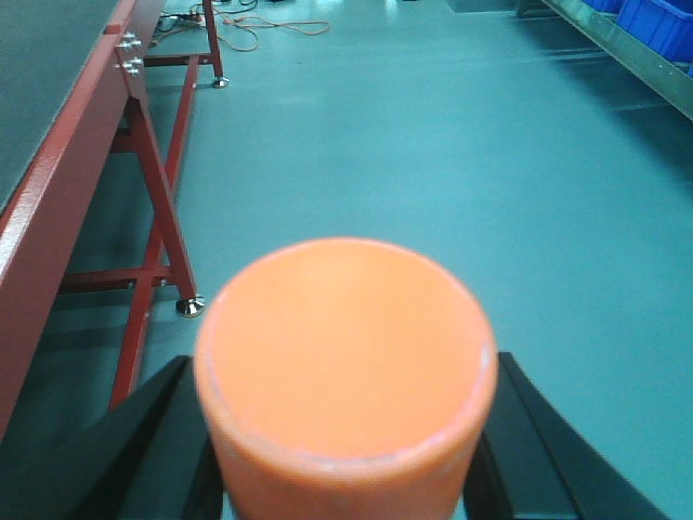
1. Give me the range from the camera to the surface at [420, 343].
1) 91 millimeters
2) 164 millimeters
1
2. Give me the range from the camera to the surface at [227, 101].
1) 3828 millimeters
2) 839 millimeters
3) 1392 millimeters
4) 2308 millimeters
4
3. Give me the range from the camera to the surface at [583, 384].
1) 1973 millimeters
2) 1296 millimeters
2
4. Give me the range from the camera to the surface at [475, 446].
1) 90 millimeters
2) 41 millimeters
1
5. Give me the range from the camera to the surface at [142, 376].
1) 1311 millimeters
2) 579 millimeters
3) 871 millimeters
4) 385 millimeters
1
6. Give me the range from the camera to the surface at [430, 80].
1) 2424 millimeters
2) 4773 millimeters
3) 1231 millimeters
1
